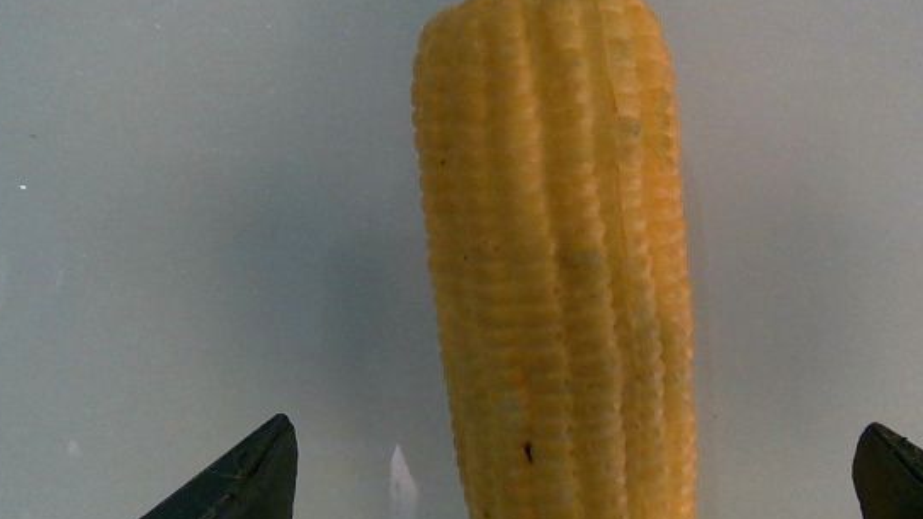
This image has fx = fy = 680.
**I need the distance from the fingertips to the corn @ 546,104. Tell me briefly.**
The gap is 5.4 cm.

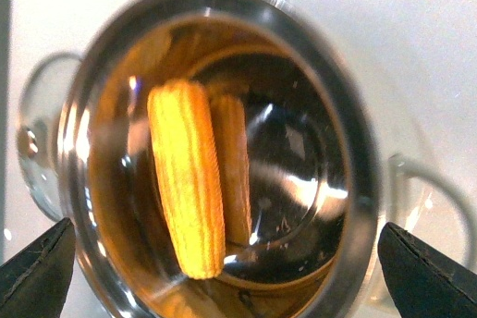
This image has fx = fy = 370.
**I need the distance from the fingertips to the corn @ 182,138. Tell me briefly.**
The gap is 14.5 cm.

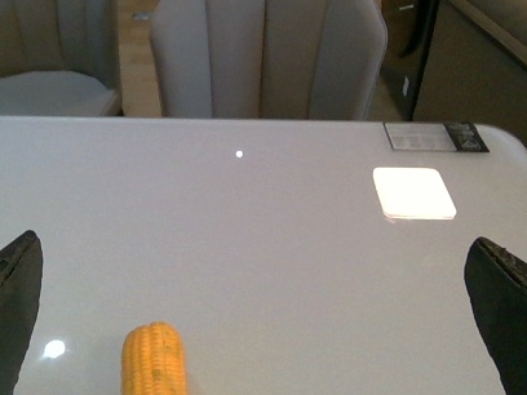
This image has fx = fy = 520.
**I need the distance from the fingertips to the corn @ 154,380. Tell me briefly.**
The gap is 33.0 cm.

